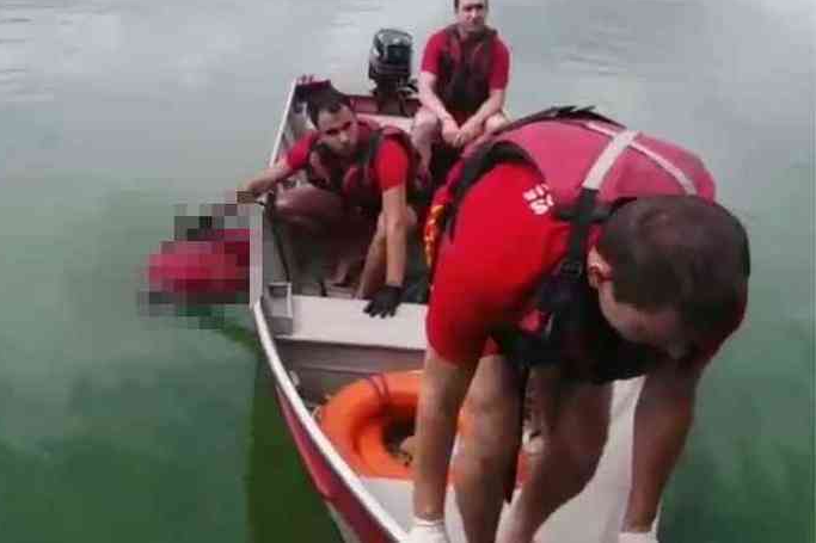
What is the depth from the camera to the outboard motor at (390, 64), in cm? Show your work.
Edge pixels: (390, 28), (390, 92)
Physical size across the line of sight ≈ 33.9 cm
Size in pixels = 92 − 28 = 64 px
Focal length ≈ 1230 px
Depth = focal length × physical size / size in pixels = 1230 × 33.9 / 64 = 651.5 cm
